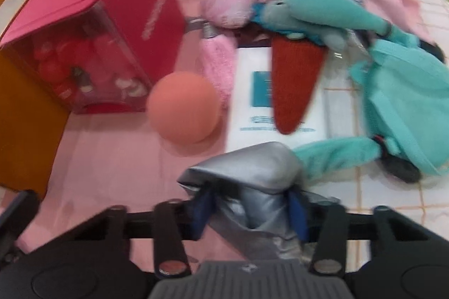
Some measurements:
the ball at pixel 183,103 width: 4.9 centimetres
measured depth of the box at pixel 99,32: 14.3 centimetres
estimated depth of the ball at pixel 183,103: 16.6 centimetres
